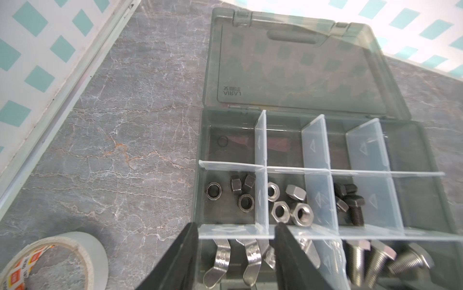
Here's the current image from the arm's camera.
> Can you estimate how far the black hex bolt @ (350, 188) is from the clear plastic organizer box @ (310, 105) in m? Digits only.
0.128
